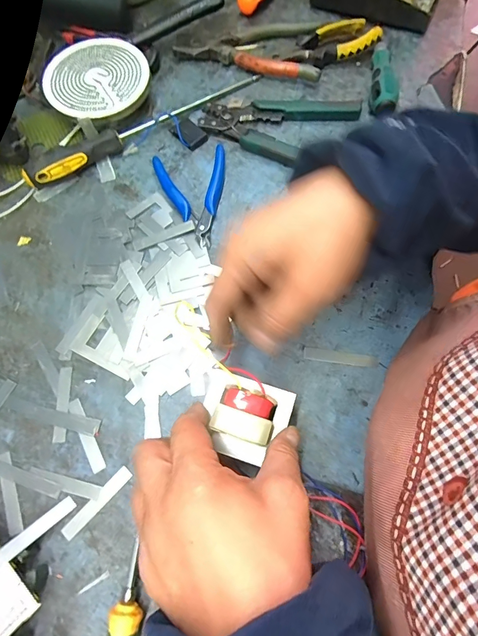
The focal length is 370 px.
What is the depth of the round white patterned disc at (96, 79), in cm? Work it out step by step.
Endpoints: (41, 79), (150, 79)
True size ≈ 12.4 cm
Size in pixels = 150 - 41 = 109 px
Distance = focal length · true size / size in pixels = 370 · 12.4 / 109 = 42.1 cm
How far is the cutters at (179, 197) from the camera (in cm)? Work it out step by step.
Endpoints: (153, 156), (208, 247)
True size ≈ 11.4 cm
Size in pixels = √((208 - 153)² + (247 - 156)²) = 106 px
Distance = focal length · true size / size in pixels = 370 · 11.4 / 106 = 39.8 cm
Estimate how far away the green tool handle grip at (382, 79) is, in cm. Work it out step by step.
Endpoints: (382, 42), (377, 116)
True size ≈ 8.9 cm
Size in pixels = √((382 - 377)² + (116 - 42)²) = 74 px
Distance = focal length · true size / size in pixels = 370 · 8.9 / 74 = 44.5 cm
